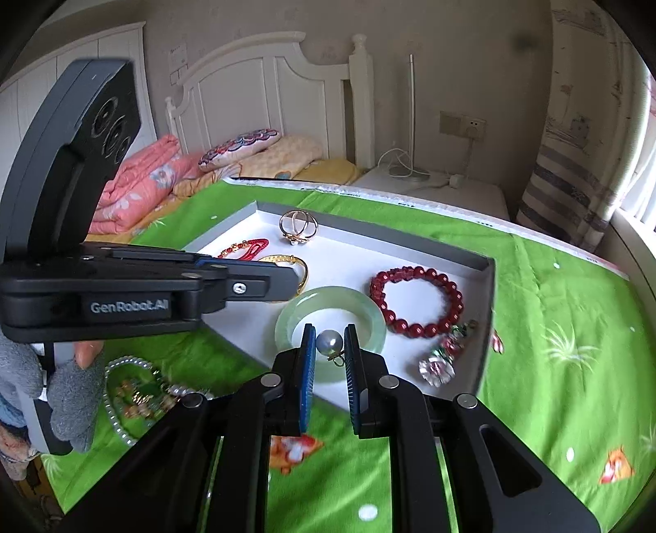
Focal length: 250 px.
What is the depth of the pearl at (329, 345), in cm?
11.6
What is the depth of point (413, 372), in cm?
15.5
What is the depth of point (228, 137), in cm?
123.7
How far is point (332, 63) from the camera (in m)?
0.775
